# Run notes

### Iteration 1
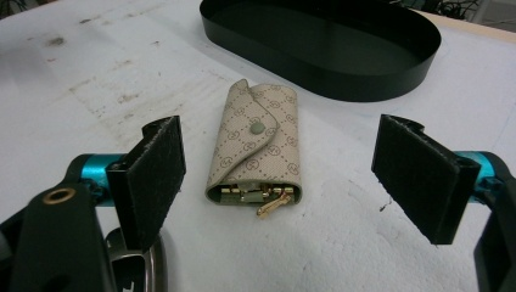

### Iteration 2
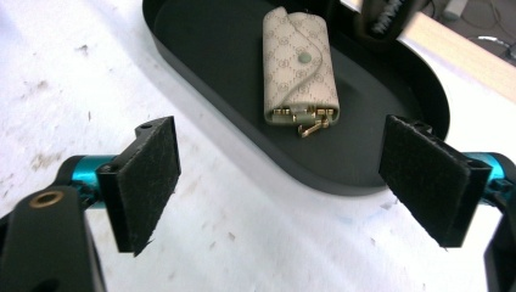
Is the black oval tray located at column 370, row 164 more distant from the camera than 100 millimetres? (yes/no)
yes
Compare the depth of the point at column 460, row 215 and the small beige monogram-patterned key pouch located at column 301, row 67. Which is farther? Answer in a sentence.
Between the point at column 460, row 215 and the small beige monogram-patterned key pouch located at column 301, row 67, the more distant from the lens is the small beige monogram-patterned key pouch located at column 301, row 67.
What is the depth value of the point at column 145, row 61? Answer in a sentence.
In camera coordinates, the point at column 145, row 61 has a depth of 247 millimetres.
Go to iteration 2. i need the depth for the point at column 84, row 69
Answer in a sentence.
The point at column 84, row 69 lies at roughly 241 millimetres from the camera.
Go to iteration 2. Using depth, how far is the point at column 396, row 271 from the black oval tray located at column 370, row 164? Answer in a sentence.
The real-world distance between the point at column 396, row 271 and the black oval tray located at column 370, row 164 is approximately 79 millimetres.
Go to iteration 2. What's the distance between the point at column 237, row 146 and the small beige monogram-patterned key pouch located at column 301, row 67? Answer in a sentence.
The direct distance between the point at column 237, row 146 and the small beige monogram-patterned key pouch located at column 301, row 67 works out to 81 millimetres.
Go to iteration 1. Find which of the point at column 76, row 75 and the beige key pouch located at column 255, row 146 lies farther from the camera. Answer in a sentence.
When the point at column 76, row 75 and the beige key pouch located at column 255, row 146 are compared by camera distance, the farther is the point at column 76, row 75.
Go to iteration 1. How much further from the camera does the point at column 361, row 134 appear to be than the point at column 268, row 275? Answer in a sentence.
The difference in camera distance, the point at column 361, row 134 minus the point at column 268, row 275, is 67 millimetres.
